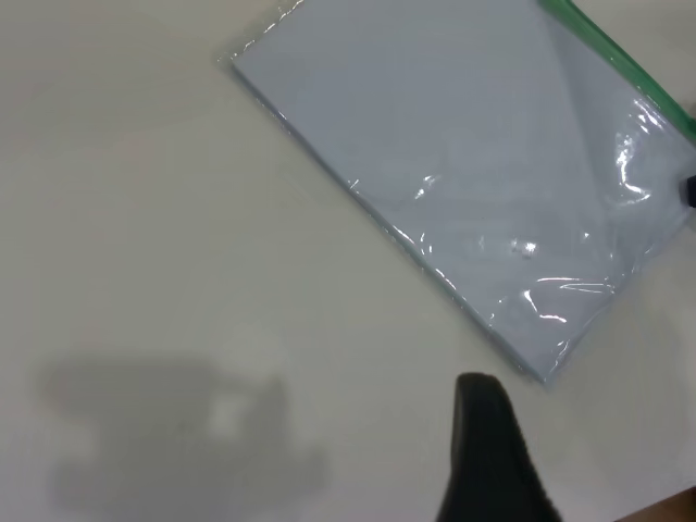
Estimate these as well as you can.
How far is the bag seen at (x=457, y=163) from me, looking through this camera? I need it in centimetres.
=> 48.4 centimetres
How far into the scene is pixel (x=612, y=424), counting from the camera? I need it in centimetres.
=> 48.4 centimetres
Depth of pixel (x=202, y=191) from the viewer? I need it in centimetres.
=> 43.3 centimetres
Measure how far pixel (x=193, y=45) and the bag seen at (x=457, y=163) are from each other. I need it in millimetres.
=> 200 millimetres
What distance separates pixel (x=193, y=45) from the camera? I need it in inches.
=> 17.6 inches
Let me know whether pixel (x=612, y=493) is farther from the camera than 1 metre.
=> no
